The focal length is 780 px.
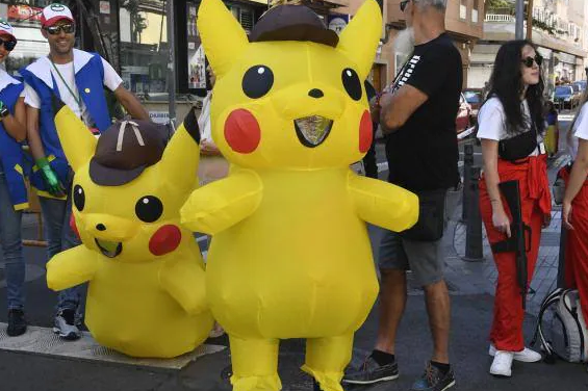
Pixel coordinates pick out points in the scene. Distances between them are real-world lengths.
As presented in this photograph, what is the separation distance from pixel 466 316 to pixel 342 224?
274 cm

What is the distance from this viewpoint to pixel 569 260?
4.71m

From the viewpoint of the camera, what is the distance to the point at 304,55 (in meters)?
3.20

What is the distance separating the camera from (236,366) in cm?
335

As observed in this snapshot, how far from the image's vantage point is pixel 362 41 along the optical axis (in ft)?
11.5

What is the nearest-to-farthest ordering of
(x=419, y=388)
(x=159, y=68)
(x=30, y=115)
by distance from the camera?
(x=419, y=388)
(x=30, y=115)
(x=159, y=68)

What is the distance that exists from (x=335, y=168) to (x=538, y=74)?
72.0 inches

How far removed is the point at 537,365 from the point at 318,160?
7.52ft

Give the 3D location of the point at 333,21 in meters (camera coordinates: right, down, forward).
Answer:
(0.94, -4.12, 18.59)

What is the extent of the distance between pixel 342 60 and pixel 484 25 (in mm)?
45041

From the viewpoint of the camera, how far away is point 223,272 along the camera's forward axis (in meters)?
3.26

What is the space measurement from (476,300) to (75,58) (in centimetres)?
344

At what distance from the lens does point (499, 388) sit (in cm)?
425

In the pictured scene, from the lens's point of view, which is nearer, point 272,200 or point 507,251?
point 272,200

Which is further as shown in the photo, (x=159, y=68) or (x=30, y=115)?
(x=159, y=68)

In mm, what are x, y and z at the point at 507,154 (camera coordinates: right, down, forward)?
(1206, -233, 4380)

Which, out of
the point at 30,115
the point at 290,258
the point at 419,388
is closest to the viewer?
the point at 290,258

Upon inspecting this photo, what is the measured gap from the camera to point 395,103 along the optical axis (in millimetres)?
3882

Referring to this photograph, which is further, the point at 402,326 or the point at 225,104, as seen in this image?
the point at 402,326

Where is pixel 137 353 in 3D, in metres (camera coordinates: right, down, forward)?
(-0.91, 0.93, 4.62)

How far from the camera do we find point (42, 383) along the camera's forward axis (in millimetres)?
4375

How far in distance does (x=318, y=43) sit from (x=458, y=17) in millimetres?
36733

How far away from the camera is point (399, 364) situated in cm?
466
